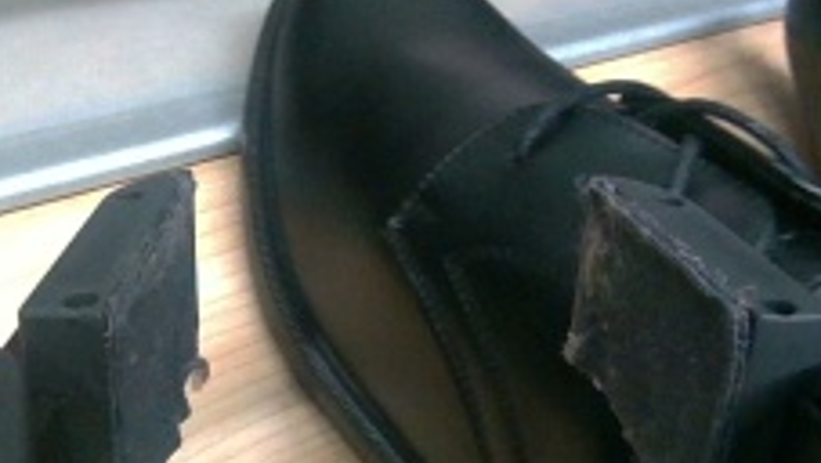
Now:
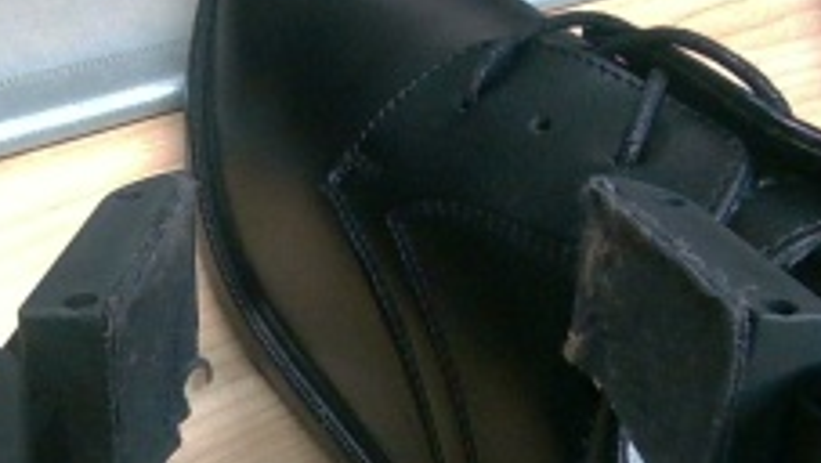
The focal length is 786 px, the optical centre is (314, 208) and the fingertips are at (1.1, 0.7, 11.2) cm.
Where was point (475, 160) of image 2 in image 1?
[527, 210]
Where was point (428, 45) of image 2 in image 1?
[479, 105]
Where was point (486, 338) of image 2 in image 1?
[536, 370]
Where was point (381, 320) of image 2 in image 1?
[439, 354]
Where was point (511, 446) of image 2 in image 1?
out of view
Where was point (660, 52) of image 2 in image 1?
[692, 120]
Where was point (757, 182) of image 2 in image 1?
[783, 236]
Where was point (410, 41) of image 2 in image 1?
[461, 101]
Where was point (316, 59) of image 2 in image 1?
[372, 114]
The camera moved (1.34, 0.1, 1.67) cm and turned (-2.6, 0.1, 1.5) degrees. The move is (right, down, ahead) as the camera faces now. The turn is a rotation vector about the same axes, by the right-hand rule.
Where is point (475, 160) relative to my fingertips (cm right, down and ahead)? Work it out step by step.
Match in image 1: (527, 210)
Lens distortion: small
With the camera's turn undone = (527, 210) rotated by (2.6, -0.1, -1.5) degrees = (525, 169)
Disparity in x = 525 − 475 = 50 px
Pixels from centre = 525 − 314 = 211 px
Depth = (focal length × move right − pixels from centre × move ahead) / disparity = (786 × 1.34 − 211 × 1.67) / 50 = (1053.24 − 352.37) / 50 = 700.87 / 50 = 14.0 cm
Right of the camera = (x − centre x) × depth / focal length = (475 − 314) × 14.0 / 786 = 2.9 cm
Down from the camera = (y − centre y) × depth / focal length = (160 − 208) × 14.0 / 786 = -0.9 cm
Offset = (right, down, depth) − fingertips = (2.9, -0.9, 14.0) − (1.1, 0.7, 11.2) = (1.8, -1.6, 2.8) cm
Between the fingers? no
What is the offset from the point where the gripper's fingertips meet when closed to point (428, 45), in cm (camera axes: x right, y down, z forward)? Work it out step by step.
Match in image 1: (479, 105)
Lens distortion: small
With the camera's turn undone = (479, 105) rotated by (2.6, -0.1, -1.5) degrees = (476, 64)
Disparity in x = 476 − 428 = 48 px
Pixels from centre = 476 − 314 = 162 px
Depth = (focal length × move right − pixels from centre × move ahead) / disparity = (786 × 1.34 − 162 × 1.67) / 48 = (1053.24 − 270.54) / 48 = 782.7 / 48 = 16.3 cm
Right of the camera = (x − centre x) × depth / focal length = (428 − 314) × 16.3 / 786 = 2.4 cm
Down from the camera = (y − centre y) × depth / focal length = (45 − 208) × 16.3 / 786 = -3.4 cm
Offset = (right, down, depth) − fingertips = (2.4, -3.4, 16.3) − (1.1, 0.7, 11.2) = (1.3, -4.1, 5.1) cm
Between the fingers? no
